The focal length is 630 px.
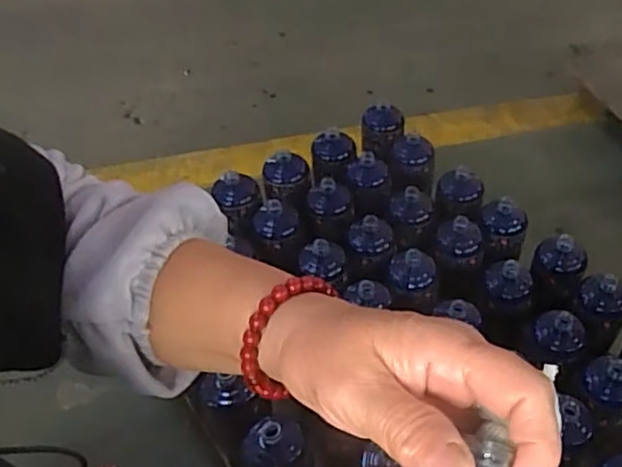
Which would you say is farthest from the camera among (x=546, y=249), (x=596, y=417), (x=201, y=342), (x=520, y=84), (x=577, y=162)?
(x=520, y=84)

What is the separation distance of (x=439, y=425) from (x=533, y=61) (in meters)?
1.61

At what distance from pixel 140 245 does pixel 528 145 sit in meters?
1.36

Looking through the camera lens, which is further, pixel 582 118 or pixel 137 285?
pixel 582 118

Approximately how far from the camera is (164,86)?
1730mm

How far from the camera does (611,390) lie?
2.521 feet

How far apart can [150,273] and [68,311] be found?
0.135 ft

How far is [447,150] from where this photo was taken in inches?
60.36

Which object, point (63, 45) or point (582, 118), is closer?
point (582, 118)

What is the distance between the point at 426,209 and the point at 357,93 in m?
0.77

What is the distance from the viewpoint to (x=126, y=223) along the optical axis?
1.060ft

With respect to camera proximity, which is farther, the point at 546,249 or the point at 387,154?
the point at 387,154

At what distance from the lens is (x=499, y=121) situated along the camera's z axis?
1548 mm

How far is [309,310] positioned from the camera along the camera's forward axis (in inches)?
10.79

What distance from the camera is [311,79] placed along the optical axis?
5.955 ft

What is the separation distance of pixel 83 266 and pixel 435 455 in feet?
0.64

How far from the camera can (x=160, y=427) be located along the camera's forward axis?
3.499 ft

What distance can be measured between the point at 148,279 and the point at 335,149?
2.851ft

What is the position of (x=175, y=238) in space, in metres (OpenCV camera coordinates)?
(-0.067, 0.003, 0.335)

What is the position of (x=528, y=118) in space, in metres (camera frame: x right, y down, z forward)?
(0.542, -0.289, 1.525)

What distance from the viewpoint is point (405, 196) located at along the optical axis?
1028mm

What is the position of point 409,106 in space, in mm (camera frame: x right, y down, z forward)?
(266, -341, 1687)

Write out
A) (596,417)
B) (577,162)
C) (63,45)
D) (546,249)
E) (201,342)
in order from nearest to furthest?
(201,342), (596,417), (546,249), (577,162), (63,45)
